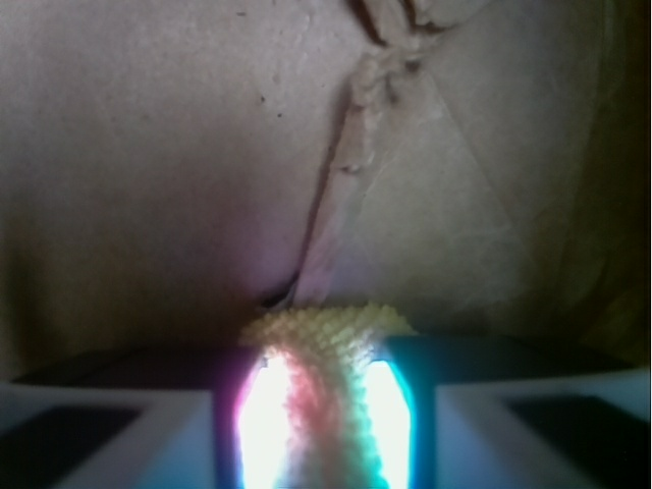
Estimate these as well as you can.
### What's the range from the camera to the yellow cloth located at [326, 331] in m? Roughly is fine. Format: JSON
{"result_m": 0.06}

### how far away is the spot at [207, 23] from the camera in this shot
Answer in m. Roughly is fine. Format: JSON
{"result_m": 0.05}

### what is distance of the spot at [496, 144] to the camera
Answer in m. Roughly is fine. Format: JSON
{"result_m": 0.06}

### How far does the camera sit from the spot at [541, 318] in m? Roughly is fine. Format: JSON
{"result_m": 0.07}

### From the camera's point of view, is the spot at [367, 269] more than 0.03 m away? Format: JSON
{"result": true}

